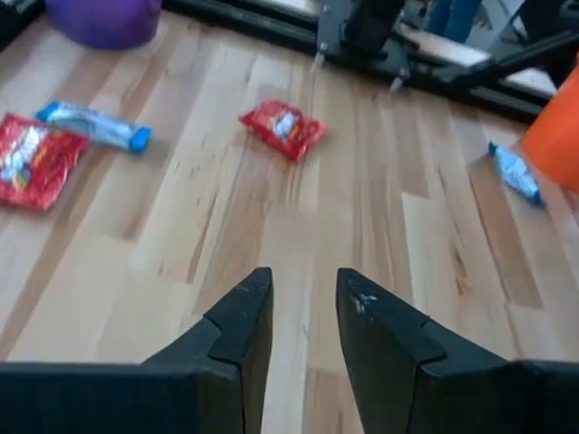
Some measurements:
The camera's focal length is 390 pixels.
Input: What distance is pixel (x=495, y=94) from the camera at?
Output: approximately 553 millimetres
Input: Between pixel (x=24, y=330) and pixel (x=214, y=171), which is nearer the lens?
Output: pixel (x=24, y=330)
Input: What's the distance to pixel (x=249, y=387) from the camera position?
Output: approximately 65 millimetres
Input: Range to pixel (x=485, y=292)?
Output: approximately 352 millimetres
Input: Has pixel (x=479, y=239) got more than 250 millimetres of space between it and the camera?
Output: yep
